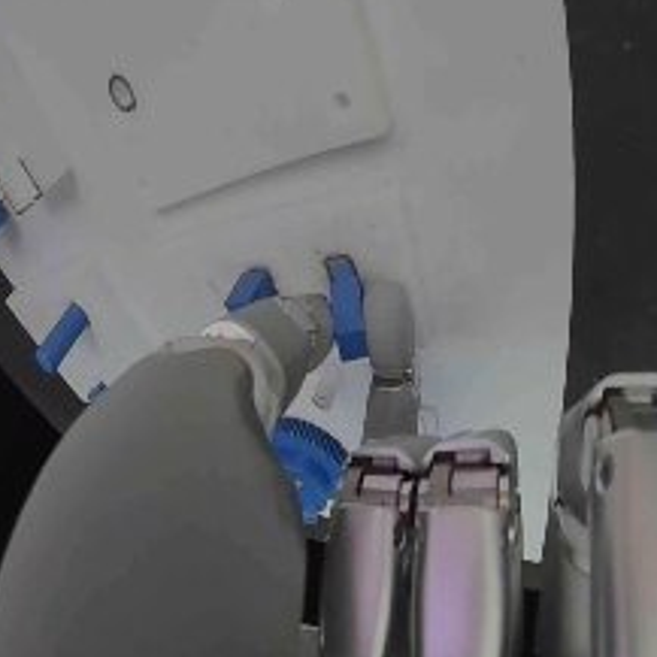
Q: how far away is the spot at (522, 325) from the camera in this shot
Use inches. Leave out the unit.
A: 5
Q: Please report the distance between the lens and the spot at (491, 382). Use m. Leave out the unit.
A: 0.16
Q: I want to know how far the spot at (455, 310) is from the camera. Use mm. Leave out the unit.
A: 146
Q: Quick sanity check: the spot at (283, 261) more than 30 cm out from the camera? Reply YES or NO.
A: NO
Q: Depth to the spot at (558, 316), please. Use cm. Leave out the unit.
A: 13
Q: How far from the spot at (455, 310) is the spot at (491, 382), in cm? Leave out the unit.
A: 3
